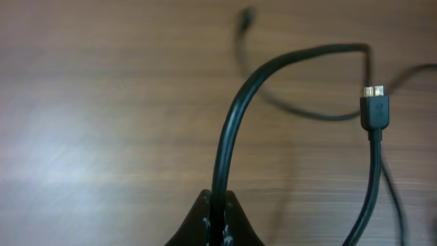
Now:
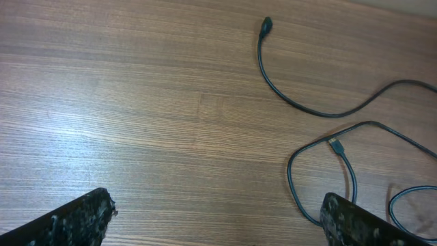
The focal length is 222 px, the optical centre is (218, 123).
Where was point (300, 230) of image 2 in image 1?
out of view
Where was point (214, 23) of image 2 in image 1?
[184, 20]
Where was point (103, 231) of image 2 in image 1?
on the gripper
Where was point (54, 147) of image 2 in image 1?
out of view
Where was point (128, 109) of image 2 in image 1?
[75, 134]
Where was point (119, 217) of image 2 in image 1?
out of view
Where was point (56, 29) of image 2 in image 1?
out of view
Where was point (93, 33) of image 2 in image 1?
[34, 44]
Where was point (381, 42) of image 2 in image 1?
[390, 24]
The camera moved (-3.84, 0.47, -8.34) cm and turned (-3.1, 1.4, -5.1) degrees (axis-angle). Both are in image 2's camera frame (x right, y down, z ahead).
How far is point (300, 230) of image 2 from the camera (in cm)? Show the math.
In image 1: out of view, so can't triangulate
Estimated depth ≈ 32.7 cm
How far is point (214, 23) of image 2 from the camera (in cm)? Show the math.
In image 1: (184, 20)
Lens distortion: small
Corrected for the turn = (184, 20) rotated by (3.1, -1.4, 5.1) degrees = (188, 2)
Disparity in x = 188 - 214 = -26 px
Pixels from centre = 188 - 218 = -30 px
Depth = (focal length * move right - pixels from centre * move ahead) / disparity = (222 * (-3.84) - (-30) * (-8.34)) / (-26) = (-852.48 - 250.2) / (-26) = -1102.68 / (-26) = 42.4 cm
